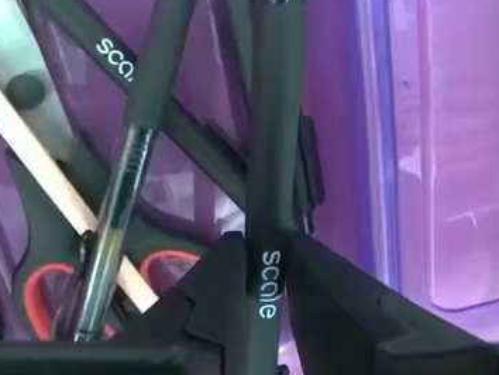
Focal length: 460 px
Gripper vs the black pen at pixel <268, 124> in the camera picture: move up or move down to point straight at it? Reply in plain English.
Aiming the end effector at the black pen at pixel <268, 124> requires, in the camera image, a move up.
